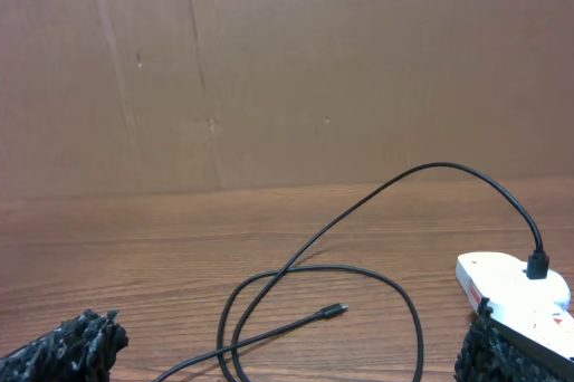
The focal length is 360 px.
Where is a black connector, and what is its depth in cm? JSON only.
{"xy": [536, 271], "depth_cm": 28.3}
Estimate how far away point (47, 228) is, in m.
0.57
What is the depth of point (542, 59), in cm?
54.1
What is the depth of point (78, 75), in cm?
58.7
